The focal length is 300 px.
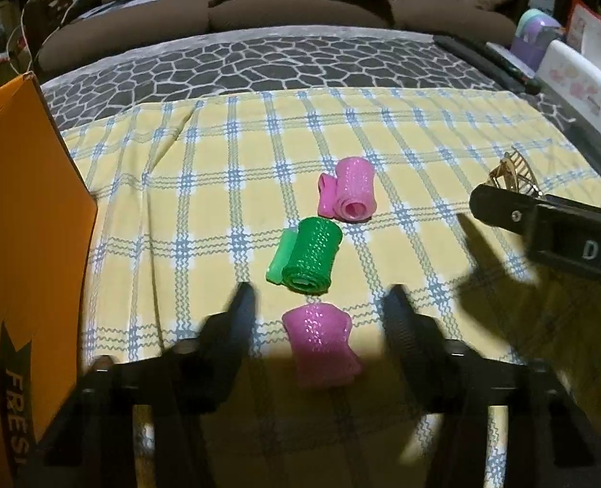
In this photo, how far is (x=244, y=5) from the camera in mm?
588

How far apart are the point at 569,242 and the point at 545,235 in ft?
0.033

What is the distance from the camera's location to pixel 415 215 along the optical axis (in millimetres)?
155

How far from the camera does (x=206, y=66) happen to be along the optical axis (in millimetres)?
257

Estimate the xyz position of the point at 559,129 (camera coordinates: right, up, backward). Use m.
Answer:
(0.311, 0.129, -0.235)

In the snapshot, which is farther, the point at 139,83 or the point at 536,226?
the point at 139,83

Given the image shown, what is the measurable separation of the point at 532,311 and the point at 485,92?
0.261 meters

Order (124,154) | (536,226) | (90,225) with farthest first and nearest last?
(124,154) > (90,225) > (536,226)

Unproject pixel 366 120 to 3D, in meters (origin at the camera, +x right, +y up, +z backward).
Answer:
(0.048, 0.091, -0.202)

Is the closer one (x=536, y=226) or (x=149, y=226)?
(x=536, y=226)

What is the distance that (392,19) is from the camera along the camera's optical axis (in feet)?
2.227

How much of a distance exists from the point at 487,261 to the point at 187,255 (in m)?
0.155

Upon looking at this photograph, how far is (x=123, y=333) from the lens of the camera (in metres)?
0.109

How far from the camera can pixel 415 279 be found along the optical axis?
0.436ft

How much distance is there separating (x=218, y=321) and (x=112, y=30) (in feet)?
2.949

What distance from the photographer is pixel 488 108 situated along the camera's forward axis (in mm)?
233

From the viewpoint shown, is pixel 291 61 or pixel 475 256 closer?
pixel 475 256

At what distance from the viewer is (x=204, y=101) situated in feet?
0.697

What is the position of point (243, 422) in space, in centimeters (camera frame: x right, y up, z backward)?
(-2.3, -6.8, -9.8)

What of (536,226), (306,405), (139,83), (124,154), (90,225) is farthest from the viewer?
(139,83)

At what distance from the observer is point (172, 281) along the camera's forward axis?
0.129 m

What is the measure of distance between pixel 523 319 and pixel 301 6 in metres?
0.838

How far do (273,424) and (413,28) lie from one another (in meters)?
1.042
